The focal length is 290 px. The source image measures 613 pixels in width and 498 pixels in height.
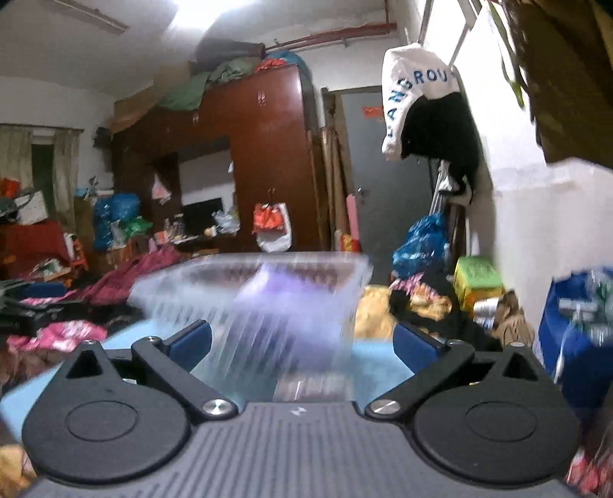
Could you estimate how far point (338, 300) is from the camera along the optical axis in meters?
0.24

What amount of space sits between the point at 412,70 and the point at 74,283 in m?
3.21

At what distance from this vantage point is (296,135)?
2.40 meters

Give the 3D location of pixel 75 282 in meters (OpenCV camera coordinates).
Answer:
(-2.287, 0.260, 2.189)

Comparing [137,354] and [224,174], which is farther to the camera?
[224,174]

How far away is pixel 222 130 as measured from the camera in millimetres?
2580

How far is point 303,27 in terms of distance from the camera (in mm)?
2503

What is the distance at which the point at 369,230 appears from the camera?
269.9cm

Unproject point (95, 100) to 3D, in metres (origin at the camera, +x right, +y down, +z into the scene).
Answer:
(-3.073, -2.324, 2.908)

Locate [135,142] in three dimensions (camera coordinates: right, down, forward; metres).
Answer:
(-2.078, -1.426, 2.907)

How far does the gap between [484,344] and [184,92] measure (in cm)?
336.0

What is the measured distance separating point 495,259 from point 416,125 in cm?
67.5

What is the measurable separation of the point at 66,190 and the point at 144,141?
4.280 feet

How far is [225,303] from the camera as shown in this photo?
0.837 feet

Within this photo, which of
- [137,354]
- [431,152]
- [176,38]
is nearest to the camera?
[137,354]

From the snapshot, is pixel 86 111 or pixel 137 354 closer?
pixel 137 354

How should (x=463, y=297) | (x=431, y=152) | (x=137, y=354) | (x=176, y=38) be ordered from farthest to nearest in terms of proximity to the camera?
(x=176, y=38)
(x=431, y=152)
(x=463, y=297)
(x=137, y=354)

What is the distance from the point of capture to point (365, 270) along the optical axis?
338mm

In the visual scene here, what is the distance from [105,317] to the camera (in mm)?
1126

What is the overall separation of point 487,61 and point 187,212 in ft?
10.55

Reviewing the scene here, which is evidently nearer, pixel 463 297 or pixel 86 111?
pixel 463 297

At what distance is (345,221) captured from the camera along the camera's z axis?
9.092 ft

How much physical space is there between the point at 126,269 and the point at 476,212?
1915mm
